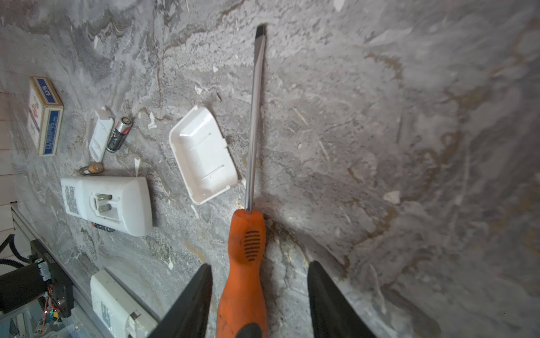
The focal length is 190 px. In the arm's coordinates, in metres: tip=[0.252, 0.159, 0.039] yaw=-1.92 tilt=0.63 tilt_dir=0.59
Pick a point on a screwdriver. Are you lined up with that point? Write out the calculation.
Screwdriver: pixel (242, 308)
Going straight down, the gripper lands at: (277, 248)
Offset right in the picture ~ -0.009 m
Offset up in the picture ~ -0.024 m
Picture right, in the arm's axes = (cos(yaw), sin(yaw)) = (cos(-1.92), sin(-1.92)) = (-0.342, -0.940)
Picture up, in the arm's axes = (-sin(yaw), cos(yaw)) = (0.940, -0.342)
Move = offset right * picture right + offset up * picture up = -0.009 * (-0.342, -0.940) + (-0.024) * (0.940, -0.342) = (-0.019, 0.017) m
Goal = tip + move = (0.252, 0.159) + (-0.019, 0.017) = (0.233, 0.176) m
Distance to move = sqrt((-0.019)**2 + 0.017**2) = 0.025 m
Lined up (within 0.02 m)? 0.025 >= 0.02, so no
